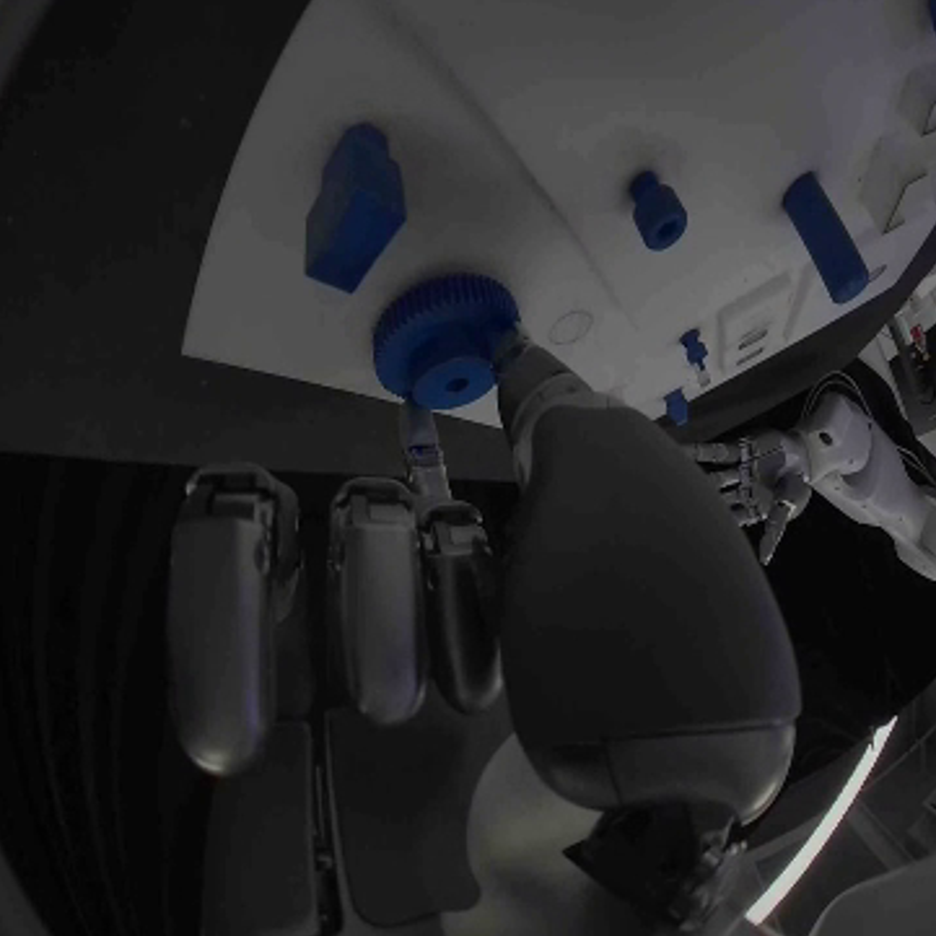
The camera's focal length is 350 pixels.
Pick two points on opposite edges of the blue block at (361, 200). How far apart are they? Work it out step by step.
Physical size ≈ 3.2 cm
Endpoints: (334, 286), (383, 132)
Size in the image = √((383 − 334)² + (286 − 132)²) = 162 px
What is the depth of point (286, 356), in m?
0.12
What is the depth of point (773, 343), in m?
0.25
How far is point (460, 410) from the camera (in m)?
0.21
